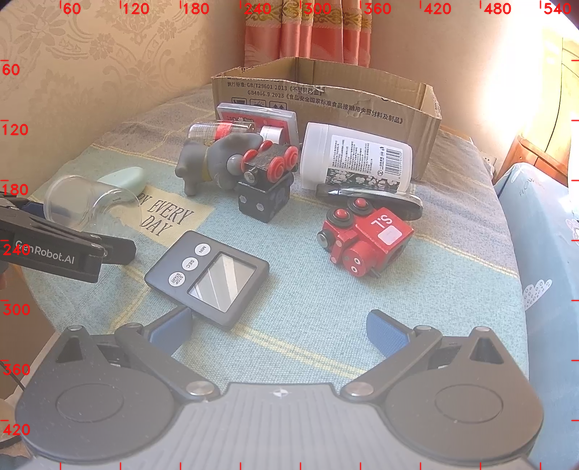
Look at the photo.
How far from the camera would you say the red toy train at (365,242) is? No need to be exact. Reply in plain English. The camera is 162 millimetres from the red toy train at (365,242).
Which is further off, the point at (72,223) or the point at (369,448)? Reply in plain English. The point at (72,223) is the more distant one.
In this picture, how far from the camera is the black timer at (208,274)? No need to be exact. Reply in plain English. Around 161 millimetres.
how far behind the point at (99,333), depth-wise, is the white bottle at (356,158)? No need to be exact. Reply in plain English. Around 42 millimetres deeper.
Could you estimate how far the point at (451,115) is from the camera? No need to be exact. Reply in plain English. I'd say 852 millimetres.
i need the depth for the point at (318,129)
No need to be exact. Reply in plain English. Estimated at 183 millimetres.
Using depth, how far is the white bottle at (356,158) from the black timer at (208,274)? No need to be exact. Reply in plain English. About 127 millimetres, straight-line.
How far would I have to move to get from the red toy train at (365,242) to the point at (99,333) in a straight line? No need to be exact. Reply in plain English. About 178 millimetres apart.
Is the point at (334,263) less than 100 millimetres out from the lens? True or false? false
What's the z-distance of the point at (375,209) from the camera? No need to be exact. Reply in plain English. It's 181 millimetres away.
